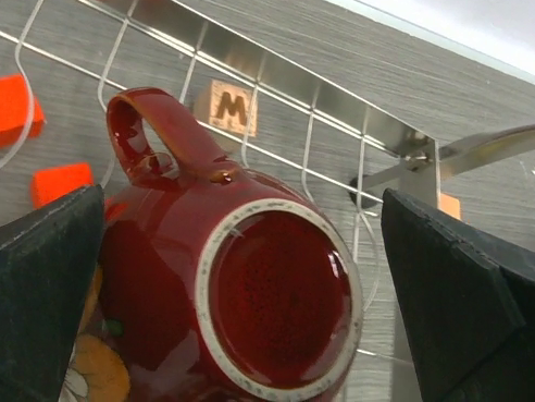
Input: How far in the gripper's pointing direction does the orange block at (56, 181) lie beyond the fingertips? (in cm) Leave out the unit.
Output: 4.3
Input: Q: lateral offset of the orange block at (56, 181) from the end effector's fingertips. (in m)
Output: left: 0.087
